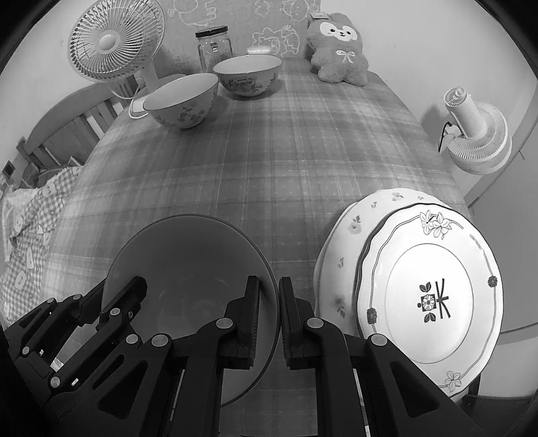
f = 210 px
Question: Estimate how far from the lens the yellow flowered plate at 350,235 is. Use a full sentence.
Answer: The depth of the yellow flowered plate at 350,235 is 153 millimetres.

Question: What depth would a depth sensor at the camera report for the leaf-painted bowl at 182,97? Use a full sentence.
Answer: The depth at the leaf-painted bowl at 182,97 is 282 millimetres.

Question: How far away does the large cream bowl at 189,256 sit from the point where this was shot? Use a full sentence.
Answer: The depth of the large cream bowl at 189,256 is 150 millimetres.

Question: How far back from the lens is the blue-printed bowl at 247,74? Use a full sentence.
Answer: From the lens, the blue-printed bowl at 247,74 is about 251 millimetres away.

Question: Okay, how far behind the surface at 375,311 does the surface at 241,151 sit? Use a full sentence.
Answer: The front-to-back separation from the surface at 375,311 back to the surface at 241,151 is 134 millimetres.

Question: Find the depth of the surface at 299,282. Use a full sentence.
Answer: Looking through the camera, the surface at 299,282 is about 180 millimetres away.

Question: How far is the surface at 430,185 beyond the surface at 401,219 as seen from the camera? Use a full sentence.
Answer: From the camera, the surface at 430,185 is more distant than the surface at 401,219 by 70 millimetres.

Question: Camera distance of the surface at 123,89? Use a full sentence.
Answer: The surface at 123,89 has a depth from the camera of 411 millimetres.

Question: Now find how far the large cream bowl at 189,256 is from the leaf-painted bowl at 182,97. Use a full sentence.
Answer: Between the leaf-painted bowl at 182,97 and the large cream bowl at 189,256, the distance is 295 millimetres.

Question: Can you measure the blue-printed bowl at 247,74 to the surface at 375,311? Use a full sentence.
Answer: Measured in 3D, the distance from the blue-printed bowl at 247,74 to the surface at 375,311 is 340 millimetres.

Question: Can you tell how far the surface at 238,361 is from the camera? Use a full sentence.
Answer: The surface at 238,361 sits 66 millimetres from the camera.

